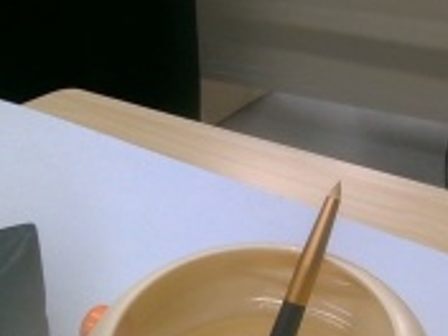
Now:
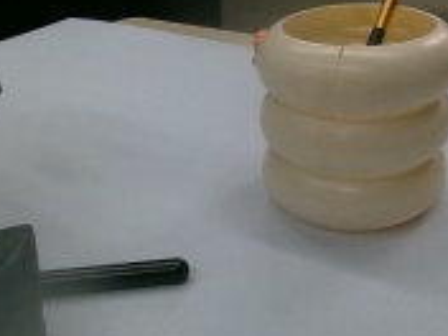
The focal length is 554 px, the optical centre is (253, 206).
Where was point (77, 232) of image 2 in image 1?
out of view
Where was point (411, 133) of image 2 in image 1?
out of view
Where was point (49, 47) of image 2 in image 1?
out of view
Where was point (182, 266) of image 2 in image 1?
out of view
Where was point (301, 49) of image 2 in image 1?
out of view
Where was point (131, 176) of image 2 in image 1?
out of view
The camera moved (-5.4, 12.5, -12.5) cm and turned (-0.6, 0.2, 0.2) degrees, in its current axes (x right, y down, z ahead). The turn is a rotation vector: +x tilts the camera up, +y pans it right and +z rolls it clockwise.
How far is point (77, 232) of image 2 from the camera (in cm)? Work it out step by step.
Match in image 1: out of view, so can't triangulate
Depth ≈ 31.3 cm
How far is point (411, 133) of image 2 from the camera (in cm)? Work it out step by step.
Match in image 1: out of view, so can't triangulate
Depth ≈ 26.3 cm
